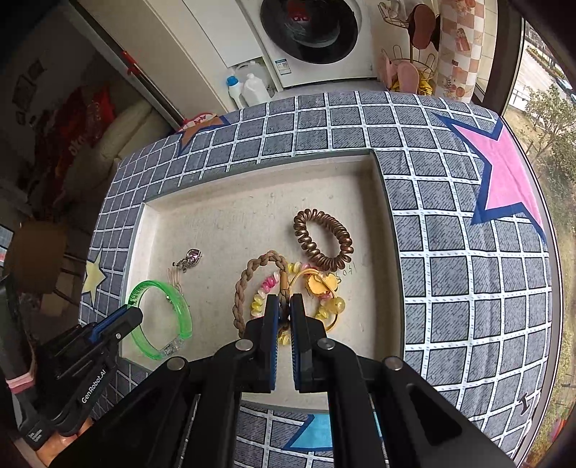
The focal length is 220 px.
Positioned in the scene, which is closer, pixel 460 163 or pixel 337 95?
pixel 460 163

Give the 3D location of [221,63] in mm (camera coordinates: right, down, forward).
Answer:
(-346, -1048, 922)

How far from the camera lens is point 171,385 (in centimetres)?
5.1

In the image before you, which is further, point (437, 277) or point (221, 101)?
point (221, 101)

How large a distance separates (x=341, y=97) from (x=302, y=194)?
0.535ft

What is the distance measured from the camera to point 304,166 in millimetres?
201

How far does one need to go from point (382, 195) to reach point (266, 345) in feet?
0.481

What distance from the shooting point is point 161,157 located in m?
0.339

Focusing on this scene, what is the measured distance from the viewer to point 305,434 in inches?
5.62

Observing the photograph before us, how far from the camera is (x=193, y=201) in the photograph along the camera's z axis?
0.258 meters

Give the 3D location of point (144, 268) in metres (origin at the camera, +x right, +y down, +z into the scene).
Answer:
(-0.183, 0.030, 0.254)

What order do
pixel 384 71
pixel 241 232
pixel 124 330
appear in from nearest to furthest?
1. pixel 124 330
2. pixel 241 232
3. pixel 384 71

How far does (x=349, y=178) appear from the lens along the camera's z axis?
0.675 ft

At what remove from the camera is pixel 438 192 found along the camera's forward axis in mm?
173

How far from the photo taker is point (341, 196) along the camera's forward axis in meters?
0.202

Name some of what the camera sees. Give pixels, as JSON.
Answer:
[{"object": "brown spiral hair tie", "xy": [322, 243]}, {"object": "yellow hair tie", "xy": [324, 284]}, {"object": "beaded pink-and-yellow bracelet", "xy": [259, 302]}, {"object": "braided brown bracelet", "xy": [241, 295]}]

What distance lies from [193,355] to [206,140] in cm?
29.8

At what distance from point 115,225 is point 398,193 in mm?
448
